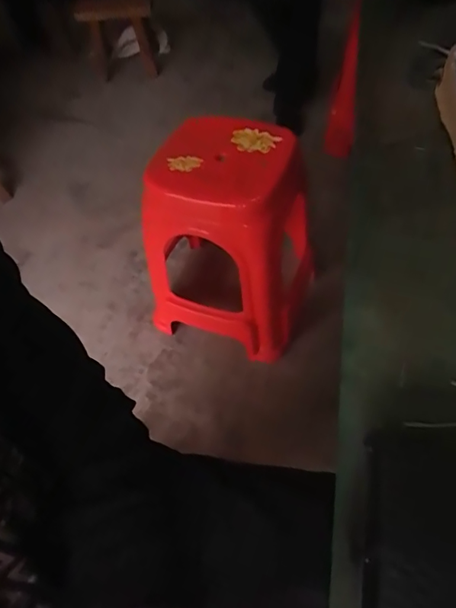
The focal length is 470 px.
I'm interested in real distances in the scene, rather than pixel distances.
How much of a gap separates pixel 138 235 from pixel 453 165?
1.01m

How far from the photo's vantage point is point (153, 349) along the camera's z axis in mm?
1296

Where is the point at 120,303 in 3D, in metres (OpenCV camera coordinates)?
(-0.342, -0.001, 1.501)

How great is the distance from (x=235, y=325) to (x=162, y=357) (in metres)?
0.26

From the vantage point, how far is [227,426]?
1149 mm

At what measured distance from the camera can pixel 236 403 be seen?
1164 millimetres

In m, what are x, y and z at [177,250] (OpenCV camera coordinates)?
(-0.157, -0.165, 1.466)

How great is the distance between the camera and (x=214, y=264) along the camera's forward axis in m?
1.40

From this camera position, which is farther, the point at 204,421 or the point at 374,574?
the point at 204,421

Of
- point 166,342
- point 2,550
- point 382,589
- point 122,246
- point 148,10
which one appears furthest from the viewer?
point 148,10

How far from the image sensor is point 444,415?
0.48m

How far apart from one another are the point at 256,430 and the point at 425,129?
2.430 ft

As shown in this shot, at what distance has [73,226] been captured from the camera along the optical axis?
1681mm

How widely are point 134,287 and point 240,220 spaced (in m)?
0.65

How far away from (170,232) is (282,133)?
319mm

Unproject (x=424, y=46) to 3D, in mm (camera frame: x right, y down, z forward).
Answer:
(349, -457, 837)

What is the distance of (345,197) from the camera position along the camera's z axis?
1123 mm

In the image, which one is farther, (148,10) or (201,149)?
(148,10)

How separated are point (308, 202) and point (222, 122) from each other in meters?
0.34

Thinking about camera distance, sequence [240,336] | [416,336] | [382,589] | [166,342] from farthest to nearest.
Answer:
[166,342] > [240,336] > [416,336] > [382,589]

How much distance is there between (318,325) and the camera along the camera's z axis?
46.42 inches

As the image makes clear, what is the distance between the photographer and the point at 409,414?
48.9 centimetres

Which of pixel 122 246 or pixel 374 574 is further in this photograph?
pixel 122 246
